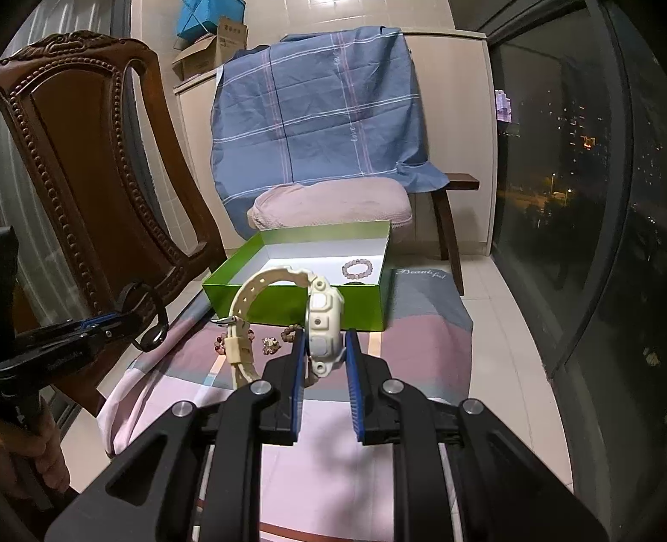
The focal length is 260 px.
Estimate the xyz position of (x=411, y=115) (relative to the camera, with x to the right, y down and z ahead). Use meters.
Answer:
(0.314, -0.622, 0.891)

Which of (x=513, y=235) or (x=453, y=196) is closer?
(x=513, y=235)

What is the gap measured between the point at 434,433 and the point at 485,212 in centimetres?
128.9

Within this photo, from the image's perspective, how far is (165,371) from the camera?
30.9 cm

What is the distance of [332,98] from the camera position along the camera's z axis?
3.036 feet

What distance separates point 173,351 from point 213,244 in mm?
221

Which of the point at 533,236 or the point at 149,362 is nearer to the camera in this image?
the point at 149,362

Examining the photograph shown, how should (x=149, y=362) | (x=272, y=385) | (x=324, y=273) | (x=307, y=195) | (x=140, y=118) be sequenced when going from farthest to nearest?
(x=140, y=118)
(x=307, y=195)
(x=324, y=273)
(x=149, y=362)
(x=272, y=385)

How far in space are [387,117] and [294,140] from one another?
404mm

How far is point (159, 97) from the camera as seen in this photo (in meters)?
0.331

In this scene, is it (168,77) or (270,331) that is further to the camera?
(168,77)

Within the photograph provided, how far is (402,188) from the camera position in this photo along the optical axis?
2.233ft

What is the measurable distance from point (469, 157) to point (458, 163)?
59 millimetres

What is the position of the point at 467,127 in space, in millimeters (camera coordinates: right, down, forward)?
(579, -611, 899)

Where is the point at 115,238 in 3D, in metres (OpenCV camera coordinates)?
(-0.313, -0.047, 0.282)

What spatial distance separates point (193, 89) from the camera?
39.40 inches

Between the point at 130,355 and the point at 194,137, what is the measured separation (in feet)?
4.261

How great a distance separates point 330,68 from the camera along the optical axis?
0.854 m

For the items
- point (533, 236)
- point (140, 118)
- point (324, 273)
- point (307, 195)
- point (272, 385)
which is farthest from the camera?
point (140, 118)

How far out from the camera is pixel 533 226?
0.788 m

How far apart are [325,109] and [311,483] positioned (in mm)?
1157

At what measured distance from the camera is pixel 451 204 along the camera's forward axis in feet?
3.632

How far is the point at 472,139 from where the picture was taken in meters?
0.921
